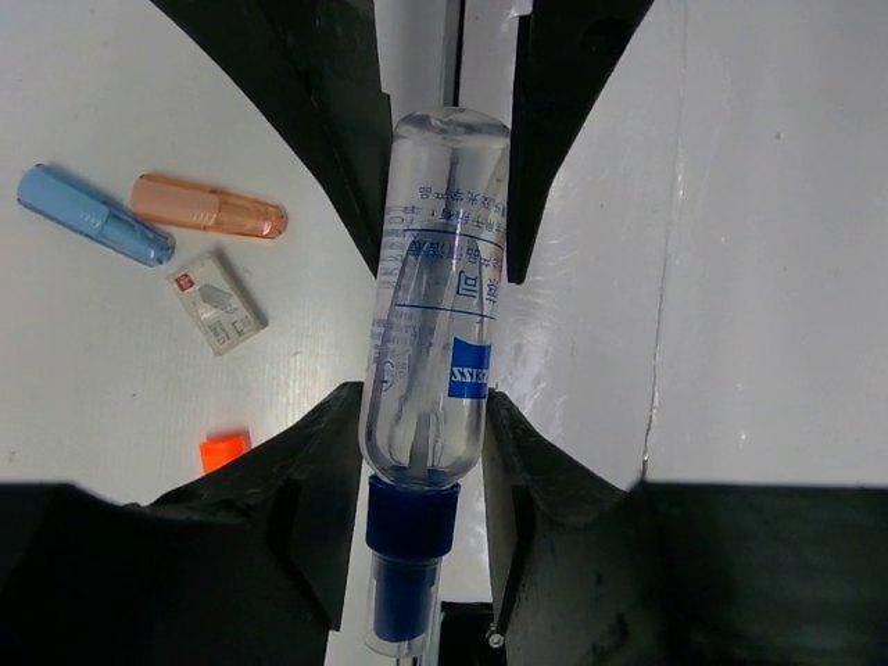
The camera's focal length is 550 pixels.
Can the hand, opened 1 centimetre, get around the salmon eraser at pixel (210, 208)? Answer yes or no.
No
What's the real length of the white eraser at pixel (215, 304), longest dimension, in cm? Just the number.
5.4
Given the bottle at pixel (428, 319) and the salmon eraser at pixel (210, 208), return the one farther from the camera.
salmon eraser
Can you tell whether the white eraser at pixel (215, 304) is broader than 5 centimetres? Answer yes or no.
No
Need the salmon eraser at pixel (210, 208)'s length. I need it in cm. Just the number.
8.8
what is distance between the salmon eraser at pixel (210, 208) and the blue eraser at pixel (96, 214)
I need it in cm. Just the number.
6.2
